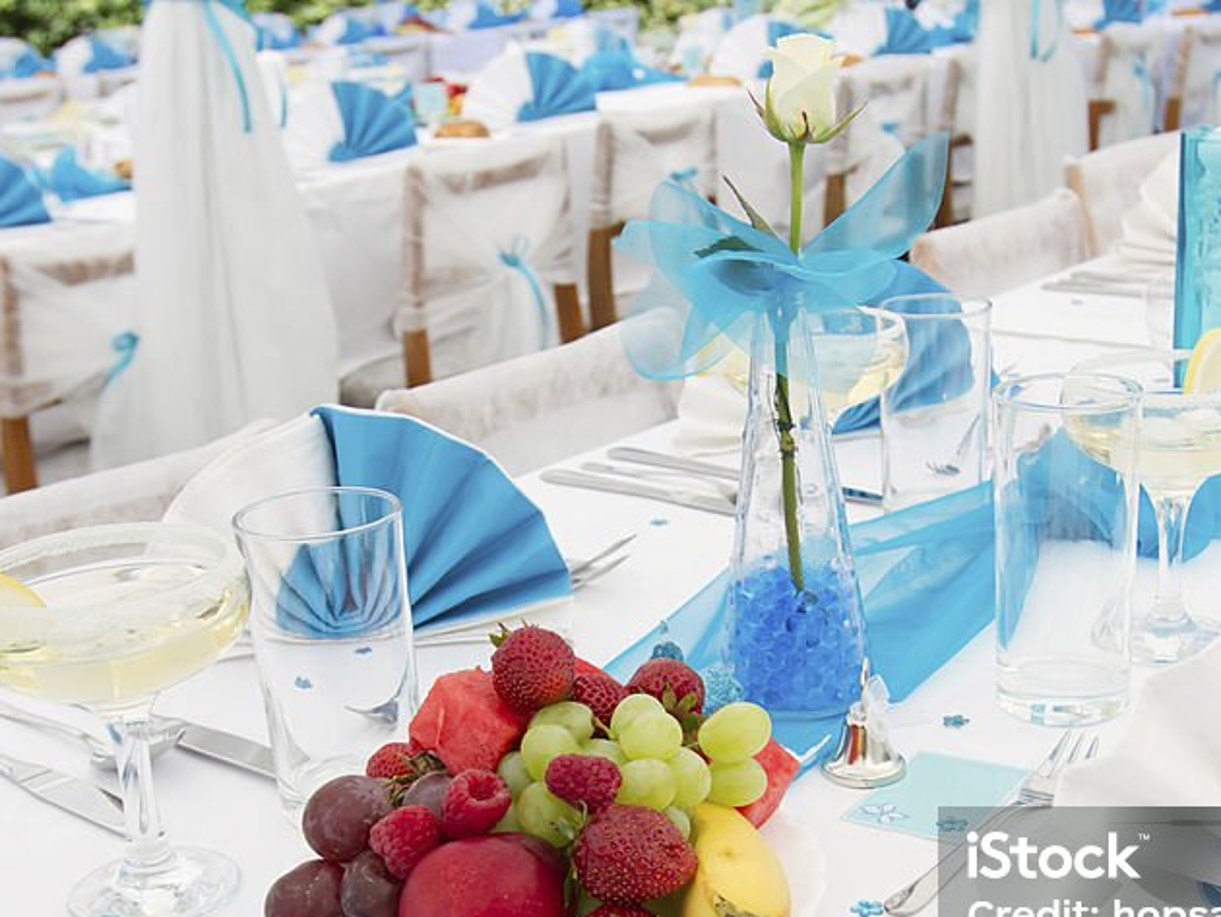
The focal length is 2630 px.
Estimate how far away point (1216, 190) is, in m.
1.365
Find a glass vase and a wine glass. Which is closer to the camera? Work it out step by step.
Glass vase: at (793, 545), depth ~ 101.6 cm
Wine glass: at (117, 675), depth ~ 89.0 cm
Comparison: 89.0 < 101.6
Answer: wine glass
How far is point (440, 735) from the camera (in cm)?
87.7
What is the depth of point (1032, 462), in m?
0.972
